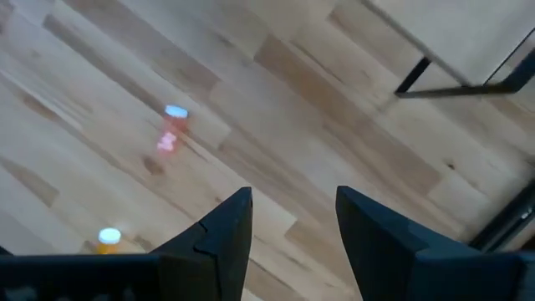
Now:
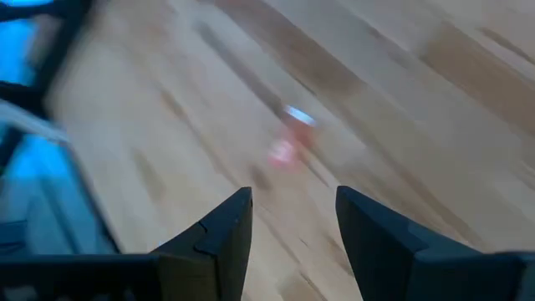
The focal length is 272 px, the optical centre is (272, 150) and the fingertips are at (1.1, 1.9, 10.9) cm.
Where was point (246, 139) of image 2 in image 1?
[133, 135]
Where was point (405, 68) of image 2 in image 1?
[248, 69]
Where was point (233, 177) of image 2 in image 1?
[130, 170]
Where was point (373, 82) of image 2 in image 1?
[226, 78]
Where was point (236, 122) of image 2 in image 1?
[120, 121]
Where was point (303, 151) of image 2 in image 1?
[185, 138]
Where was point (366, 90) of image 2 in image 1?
[221, 85]
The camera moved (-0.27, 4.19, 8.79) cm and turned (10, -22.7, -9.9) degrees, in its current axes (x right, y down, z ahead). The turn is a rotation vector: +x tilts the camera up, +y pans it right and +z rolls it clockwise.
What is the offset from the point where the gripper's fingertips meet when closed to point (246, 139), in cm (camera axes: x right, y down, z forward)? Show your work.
In image 1: (133, 135)
Lens distortion: small
Corrected for the turn = (133, 135) rotated by (-10, 22.7, 9.9) degrees = (251, 170)
Shift in y = 170 - 139 = 31 px
Pixels from centre = 170 - 150 = 20 px
Depth = (focal length · move down - pixels from centre · move ahead) / shift = (272 · 4.19 - 20 · 8.79) / 31 = (1139.68 - 175.8) / 31 = 963.88 / 31 = 31.1 cm
Right of the camera = (x - centre x) · depth / focal length = (246 - 272) · 31.1 / 272 = -3.0 cm
Down from the camera = (y - centre y) · depth / focal length = (139 - 150) · 31.1 / 272 = -1.3 cm
Offset = (right, down, depth) - fingertips = (-3.0, -1.3, 31.1) - (1.1, 1.9, 10.9) = (-4.1, -3.2, 20.2) cm
Between the fingers? no
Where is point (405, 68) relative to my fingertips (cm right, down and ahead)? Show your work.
In image 1: (248, 69)
Lens distortion: small
Corrected for the turn = (248, 69) rotated by (-10, 22.7, 9.9) degrees = (368, 123)
Shift in y = 123 - 68 = 55 px
Pixels from centre = 123 - 150 = -27 px
Depth = (focal length · move down - pixels from centre · move ahead) / shift = (272 · 4.19 - (-27) · 8.79) / 55 = (1139.68 - (-237.33)) / 55 = 1377.01 / 55 = 25.0 cm
Right of the camera = (x - centre x) · depth / focal length = (405 - 272) · 25.0 / 272 = 12.2 cm
Down from the camera = (y - centre y) · depth / focal length = (68 - 150) · 25.0 / 272 = -7.5 cm
Offset = (right, down, depth) - fingertips = (12.2, -7.5, 25.0) - (1.1, 1.9, 10.9) = (11.1, -9.4, 14.1) cm
Between the fingers? no
